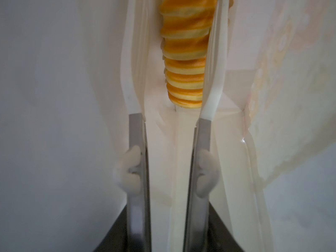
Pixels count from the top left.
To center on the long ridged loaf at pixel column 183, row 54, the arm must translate right.
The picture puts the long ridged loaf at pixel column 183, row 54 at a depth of 0.13 m.
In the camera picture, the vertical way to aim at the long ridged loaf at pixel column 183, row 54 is up.
